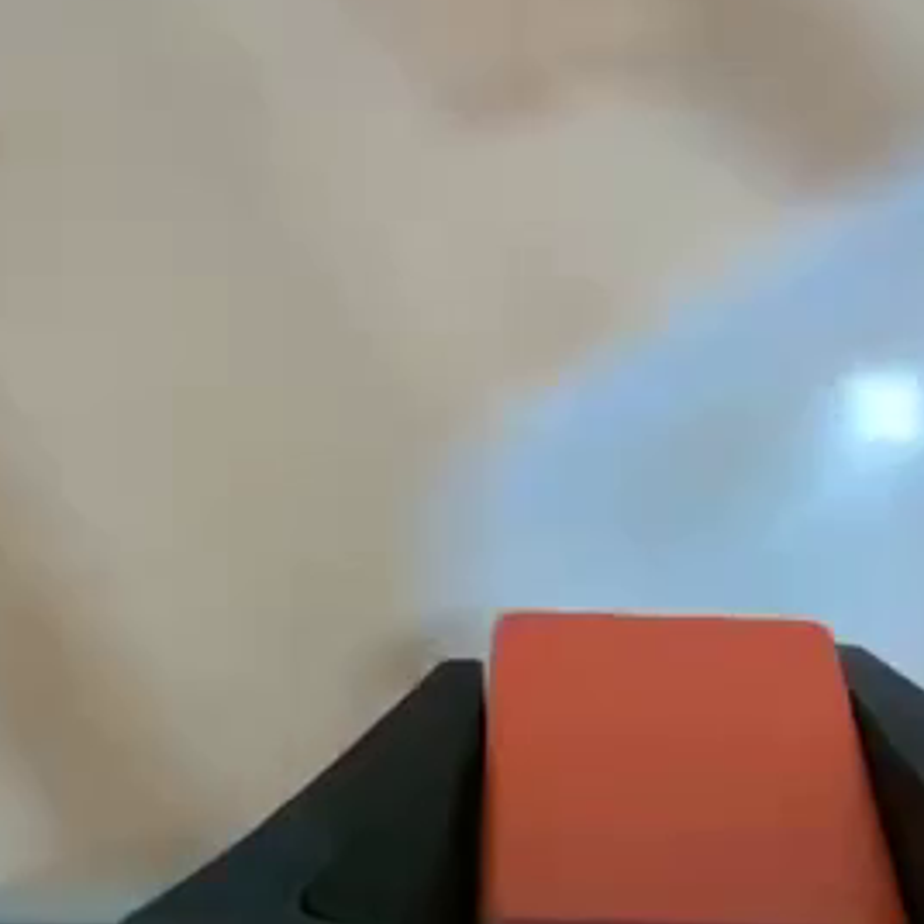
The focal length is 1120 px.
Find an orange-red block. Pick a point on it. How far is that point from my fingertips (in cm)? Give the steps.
Where the fingertips would meet: pixel (627, 709), depth ≈ 10.9 cm
Orange-red block: pixel (660, 749), depth ≈ 8.8 cm
Forward = object depth - fingertip depth = 8.8 - 10.9 = -2.1 cm
Right of the fingertips ≈ 0.0 cm
Down from the fingertips ≈ 0.0 cm
Straight-line distance = sqrt(forward^2 + right^2 + down^2) = sqrt((-2.1)^2 + 0.0^2 + 0.0^2) = 2.1 cm
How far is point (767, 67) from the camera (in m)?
0.250
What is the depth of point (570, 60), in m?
0.256
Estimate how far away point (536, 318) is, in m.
0.250
